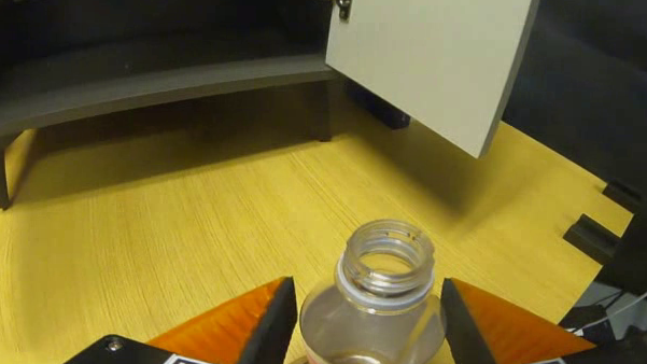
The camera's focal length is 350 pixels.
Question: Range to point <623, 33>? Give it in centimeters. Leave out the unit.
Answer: 57.6

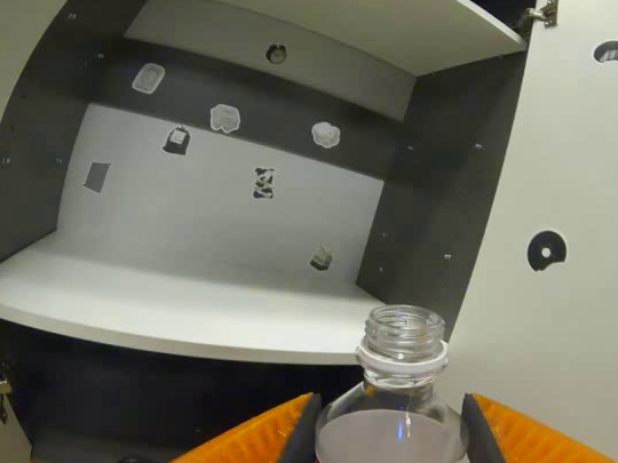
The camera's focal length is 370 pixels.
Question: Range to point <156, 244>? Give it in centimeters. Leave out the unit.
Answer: 51.4

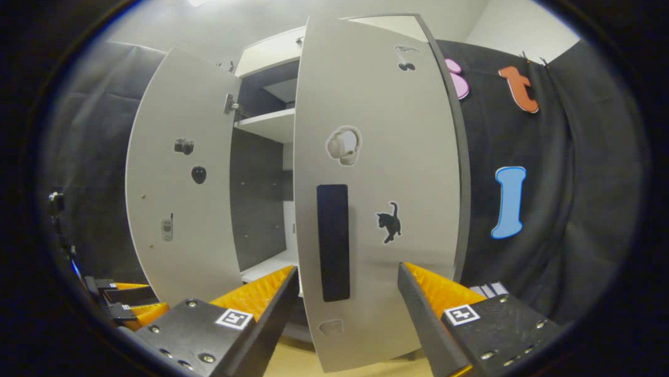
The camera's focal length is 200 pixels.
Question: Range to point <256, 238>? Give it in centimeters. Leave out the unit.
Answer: 50.4

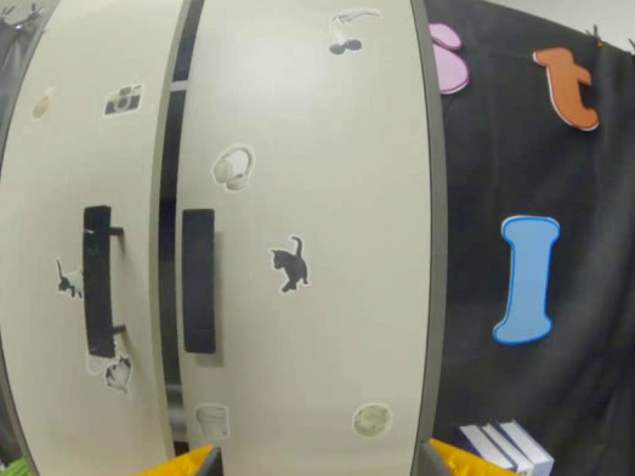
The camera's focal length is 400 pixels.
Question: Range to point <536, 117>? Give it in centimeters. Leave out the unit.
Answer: 74.9

